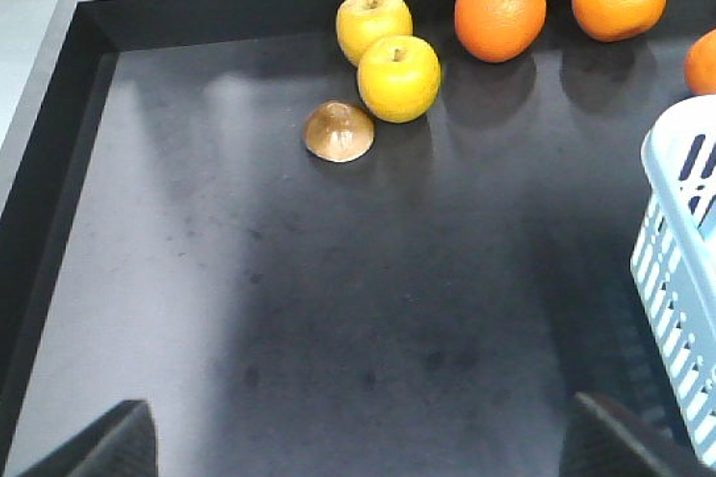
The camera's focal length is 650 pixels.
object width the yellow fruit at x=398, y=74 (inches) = 3.0
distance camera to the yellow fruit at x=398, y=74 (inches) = 23.8
